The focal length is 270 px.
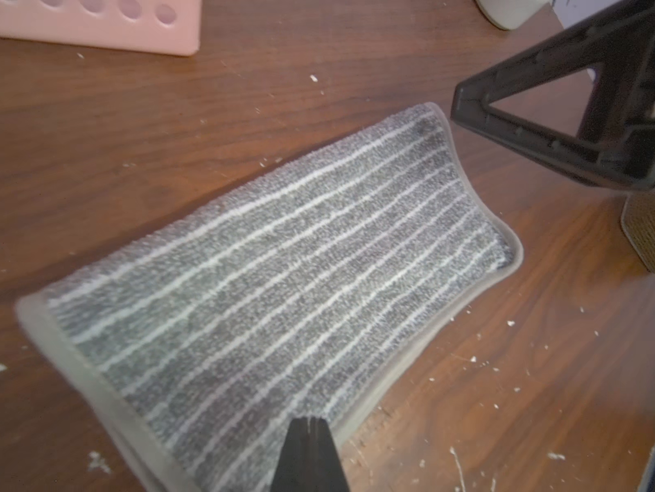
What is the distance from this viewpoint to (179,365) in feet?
0.36

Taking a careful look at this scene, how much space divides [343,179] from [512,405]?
0.19m

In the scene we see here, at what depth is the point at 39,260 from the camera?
0.350ft

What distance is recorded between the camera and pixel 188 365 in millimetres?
111

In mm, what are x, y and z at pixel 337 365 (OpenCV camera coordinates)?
(4, 58, 140)

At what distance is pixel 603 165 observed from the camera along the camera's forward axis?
130 mm

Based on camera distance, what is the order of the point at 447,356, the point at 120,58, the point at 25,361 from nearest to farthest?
the point at 25,361
the point at 120,58
the point at 447,356

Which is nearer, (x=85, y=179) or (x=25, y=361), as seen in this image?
(x=25, y=361)

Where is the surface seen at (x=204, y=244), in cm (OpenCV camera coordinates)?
(-5.8, -0.1, 12.5)

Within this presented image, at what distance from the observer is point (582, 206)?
321 mm

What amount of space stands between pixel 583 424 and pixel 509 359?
0.09 m

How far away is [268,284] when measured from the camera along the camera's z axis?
0.14 m

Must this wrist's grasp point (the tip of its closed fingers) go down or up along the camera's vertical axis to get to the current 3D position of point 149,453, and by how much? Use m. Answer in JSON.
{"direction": "down", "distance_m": 0.020}

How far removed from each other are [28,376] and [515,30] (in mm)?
531

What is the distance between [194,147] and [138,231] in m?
0.05

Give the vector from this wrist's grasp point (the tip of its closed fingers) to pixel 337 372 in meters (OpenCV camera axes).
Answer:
(0.012, 0.007, 0.046)

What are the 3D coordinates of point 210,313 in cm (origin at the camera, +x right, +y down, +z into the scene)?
(-5.3, 2.9, 12.0)

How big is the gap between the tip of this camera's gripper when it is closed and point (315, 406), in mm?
41

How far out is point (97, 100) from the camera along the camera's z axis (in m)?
0.13

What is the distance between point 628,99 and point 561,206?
0.707 ft

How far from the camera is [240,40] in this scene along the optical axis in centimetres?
18.3

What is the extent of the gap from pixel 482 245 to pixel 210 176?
0.629 feet

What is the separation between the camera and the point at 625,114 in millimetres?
124

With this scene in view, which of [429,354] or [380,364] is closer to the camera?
[380,364]

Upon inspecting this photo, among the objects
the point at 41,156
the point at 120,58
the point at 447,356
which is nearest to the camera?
the point at 41,156

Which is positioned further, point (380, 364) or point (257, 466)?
point (380, 364)

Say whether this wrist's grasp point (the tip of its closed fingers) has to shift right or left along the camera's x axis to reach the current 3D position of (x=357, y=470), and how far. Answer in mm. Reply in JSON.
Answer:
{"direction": "right", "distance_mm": 23}
